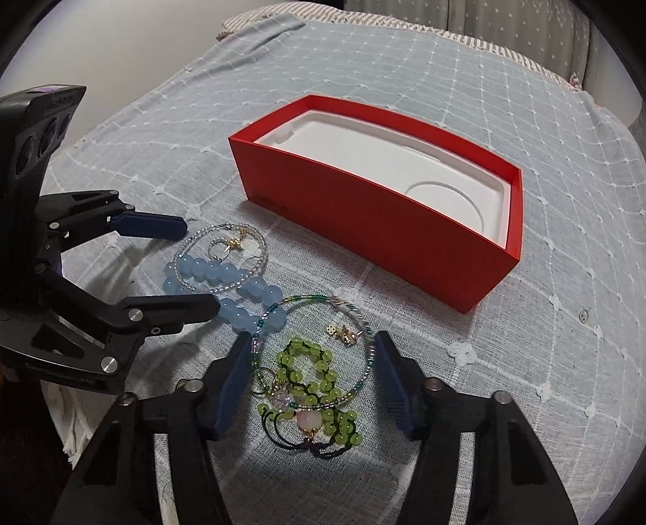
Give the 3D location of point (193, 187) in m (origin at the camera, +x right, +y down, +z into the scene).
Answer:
(-0.119, -0.084, 0.212)

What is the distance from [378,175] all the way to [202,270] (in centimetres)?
13.6

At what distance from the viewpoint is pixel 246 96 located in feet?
1.174

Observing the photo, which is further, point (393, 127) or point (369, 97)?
point (369, 97)

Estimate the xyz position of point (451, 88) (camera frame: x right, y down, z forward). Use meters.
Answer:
(0.320, -0.434, 0.398)

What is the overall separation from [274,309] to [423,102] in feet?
1.358

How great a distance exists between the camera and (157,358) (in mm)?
128

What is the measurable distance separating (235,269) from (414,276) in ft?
0.375

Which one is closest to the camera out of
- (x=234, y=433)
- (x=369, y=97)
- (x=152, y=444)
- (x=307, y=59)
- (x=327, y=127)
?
(x=152, y=444)

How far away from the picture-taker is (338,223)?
0.151 m

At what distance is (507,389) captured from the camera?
0.344 feet

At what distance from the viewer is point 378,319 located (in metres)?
0.138

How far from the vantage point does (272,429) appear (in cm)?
10.8

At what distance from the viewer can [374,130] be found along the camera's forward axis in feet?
0.567

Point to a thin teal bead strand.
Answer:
(307, 301)

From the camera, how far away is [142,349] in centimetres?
13.1

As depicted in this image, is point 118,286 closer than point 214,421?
No

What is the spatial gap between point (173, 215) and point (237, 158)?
0.084m

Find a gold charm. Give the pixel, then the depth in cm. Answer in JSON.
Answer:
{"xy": [345, 333], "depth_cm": 13.5}

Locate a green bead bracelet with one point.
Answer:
(311, 376)
